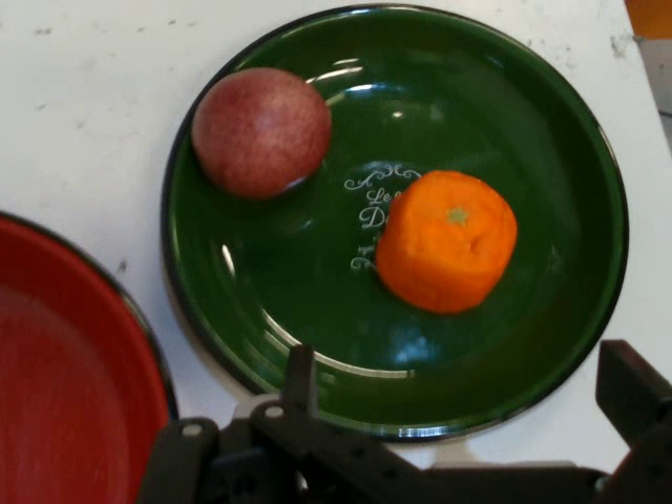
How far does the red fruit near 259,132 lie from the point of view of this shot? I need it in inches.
Approx. 11.3 inches
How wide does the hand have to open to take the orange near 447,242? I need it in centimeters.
Approx. 5.9 centimeters
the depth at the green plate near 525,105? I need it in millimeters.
Approx. 349 millimeters
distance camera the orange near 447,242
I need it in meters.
Approx. 0.283 meters
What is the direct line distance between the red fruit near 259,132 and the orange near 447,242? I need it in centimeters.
Approx. 9.8 centimeters
